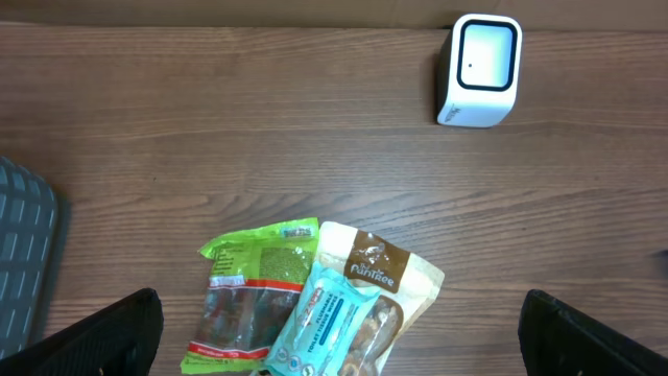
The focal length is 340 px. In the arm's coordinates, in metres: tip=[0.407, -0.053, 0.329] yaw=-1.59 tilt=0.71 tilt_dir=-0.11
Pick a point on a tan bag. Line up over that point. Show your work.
Tan bag: pixel (377, 264)
Going straight down, the gripper lands at: (314, 285)
Offset right in the picture ~ 0.077 m
Offset up in the picture ~ 0.023 m
Picture right, in the arm's axes = (cos(yaw), sin(yaw)) = (cos(-1.59), sin(-1.59)) = (-0.019, -1.000)
Picture up, in the arm's axes = (-sin(yaw), cos(yaw)) = (1.000, -0.019)
Move = offset right * picture right + offset up * picture up = 0.077 * (-0.019, -1.000) + 0.023 * (1.000, -0.019) = (0.022, -0.077) m
Goal = tip + move = (0.407, -0.053) + (0.022, -0.077) = (0.429, -0.130) m
Length of the move = sqrt(0.022**2 + (-0.077)**2) = 0.080 m
Lined up before moving (within 0.02 m)? 0.080 >= 0.02, so no
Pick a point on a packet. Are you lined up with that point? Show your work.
Packet: pixel (335, 304)
Going straight down, the gripper lands at: (314, 285)
Offset right in the picture ~ 0.022 m
Offset up in the picture ~ -0.020 m
Picture right, in the arm's axes = (cos(yaw), sin(yaw)) = (cos(-1.59), sin(-1.59)) = (-0.019, -1.000)
Picture up, in the arm's axes = (-sin(yaw), cos(yaw)) = (1.000, -0.019)
Move = offset right * picture right + offset up * picture up = 0.022 * (-0.019, -1.000) + (-0.020) * (1.000, -0.019) = (-0.020, -0.022) m
Goal = tip + move = (0.407, -0.053) + (-0.020, -0.022) = (0.387, -0.075) m
Length of the move = sqrt((-0.020)**2 + (-0.022)**2) = 0.030 m
Lined up (within 0.02 m)? 0.030 >= 0.02, so no
